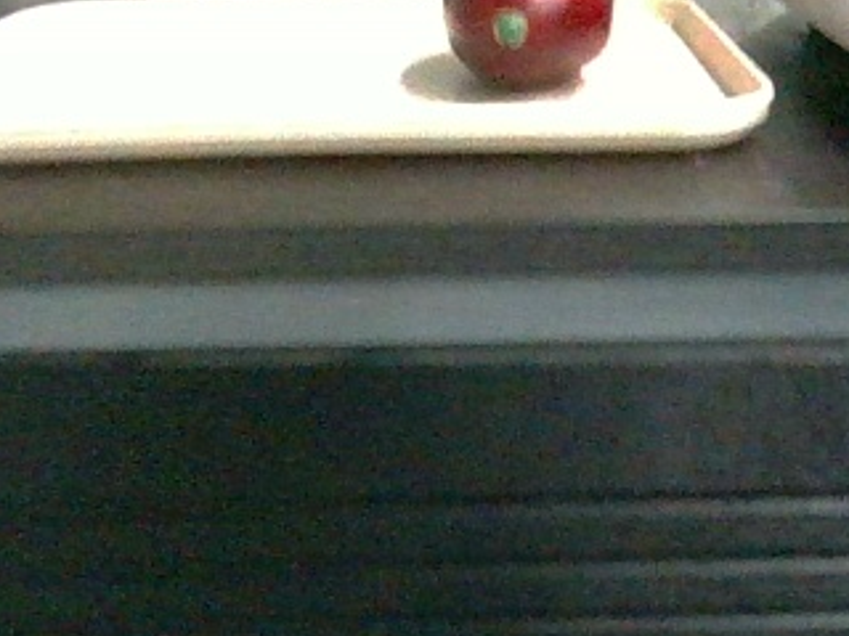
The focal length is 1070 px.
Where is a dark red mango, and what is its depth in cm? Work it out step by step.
Location: (526, 3)
Endpoints: (444, 3), (614, 3)
Size in the image = 614 - 444 = 170 px
Real size ~ 6.0 cm
Depth = focal length * real size / size in the image = 1070 * 6.0 / 170 = 37.8 cm
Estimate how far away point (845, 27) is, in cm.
36.9
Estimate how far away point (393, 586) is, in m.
0.33
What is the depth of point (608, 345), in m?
0.30
